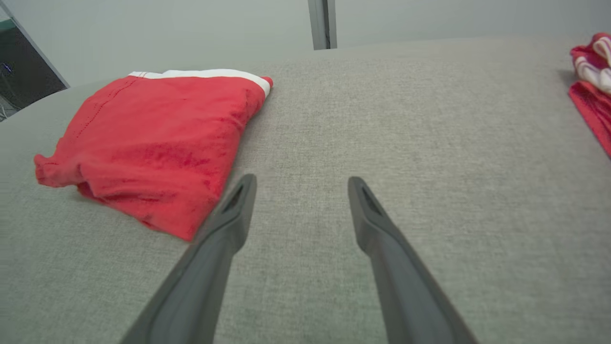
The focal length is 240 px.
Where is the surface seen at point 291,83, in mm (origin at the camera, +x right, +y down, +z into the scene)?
(-15, -97, 264)

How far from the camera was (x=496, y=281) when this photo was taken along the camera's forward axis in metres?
0.104

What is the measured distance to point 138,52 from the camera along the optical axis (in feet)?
2.344

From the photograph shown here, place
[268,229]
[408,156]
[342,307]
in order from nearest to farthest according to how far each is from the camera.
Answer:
[342,307] < [268,229] < [408,156]

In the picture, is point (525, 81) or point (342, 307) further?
point (525, 81)

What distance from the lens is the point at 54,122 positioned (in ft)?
1.034

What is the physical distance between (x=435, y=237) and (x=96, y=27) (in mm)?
1006

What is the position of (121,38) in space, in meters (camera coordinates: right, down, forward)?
(-0.560, -0.399, 0.691)

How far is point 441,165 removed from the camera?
5.93 inches

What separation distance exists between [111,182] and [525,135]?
0.926 feet

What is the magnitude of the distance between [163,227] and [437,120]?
207 mm

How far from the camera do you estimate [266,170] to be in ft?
0.554

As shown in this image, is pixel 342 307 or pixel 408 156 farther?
pixel 408 156

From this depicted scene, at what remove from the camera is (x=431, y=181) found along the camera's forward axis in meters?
0.144

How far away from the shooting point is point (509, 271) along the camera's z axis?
0.106 metres

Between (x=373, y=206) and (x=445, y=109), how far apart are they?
0.149m

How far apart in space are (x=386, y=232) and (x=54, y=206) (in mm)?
256

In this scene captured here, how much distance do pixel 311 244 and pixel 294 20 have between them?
62.9 centimetres

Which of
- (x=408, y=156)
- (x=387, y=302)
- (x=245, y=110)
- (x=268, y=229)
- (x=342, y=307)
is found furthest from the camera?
(x=245, y=110)

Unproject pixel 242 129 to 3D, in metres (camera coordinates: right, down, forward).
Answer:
(-0.049, -0.031, 0.184)

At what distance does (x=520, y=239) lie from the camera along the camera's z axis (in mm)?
114

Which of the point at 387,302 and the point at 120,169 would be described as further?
the point at 120,169

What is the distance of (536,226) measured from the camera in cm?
11.6
